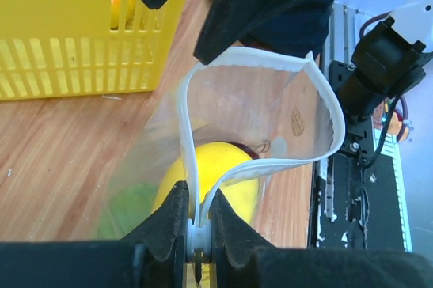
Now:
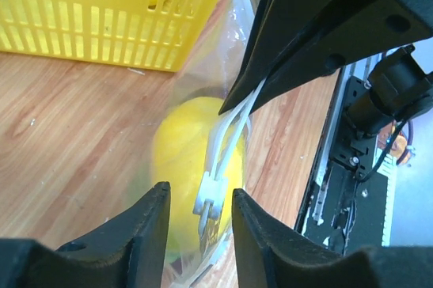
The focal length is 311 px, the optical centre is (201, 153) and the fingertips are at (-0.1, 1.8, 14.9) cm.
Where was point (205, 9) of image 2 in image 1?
[171, 20]
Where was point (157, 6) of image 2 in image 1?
[120, 26]
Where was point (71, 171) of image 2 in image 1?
[60, 217]
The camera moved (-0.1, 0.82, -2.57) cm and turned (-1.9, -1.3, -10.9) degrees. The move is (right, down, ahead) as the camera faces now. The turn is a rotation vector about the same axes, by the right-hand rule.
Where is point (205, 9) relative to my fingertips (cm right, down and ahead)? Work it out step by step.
In image 1: (171, 20)
Lens distortion: small
With the camera's turn undone = (171, 20) rotated by (1.9, 1.3, 10.9) degrees = (205, 5)
Parallax in y = 5 - 9 = -4 px, too small to triangulate
Estimated depth ≈ 34.4 cm
Right of the camera ≈ 0.5 cm
Down from the camera ≈ -16.1 cm
Offset = (right, down, depth) - fingertips = (0.5, -16.1, 34.4) - (-0.1, 1.8, 14.9) = (0.6, -17.9, 19.5) cm
Would the fingertips close on that exact spot? no
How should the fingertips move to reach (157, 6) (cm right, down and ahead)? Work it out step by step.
In image 1: (120, 26)
Lens distortion: small
With the camera's turn undone = (120, 26) rotated by (1.9, 1.3, 10.9) degrees = (153, 2)
Parallax in x = 153 - 157 = -4 px, too small to triangulate
Estimated depth ≈ 33.8 cm
Right of the camera = (x - centre x) * depth / focal length = (157 - 201) * 33.8 / 311 = -4.8 cm
Down from the camera = (y - centre y) * depth / focal length = (6 - 153) * 33.8 / 311 = -16.0 cm
Offset = (right, down, depth) - fingertips = (-4.8, -16.0, 33.8) - (-0.1, 1.8, 14.9) = (-4.7, -17.8, 18.9) cm
Would the fingertips close on that exact spot? no
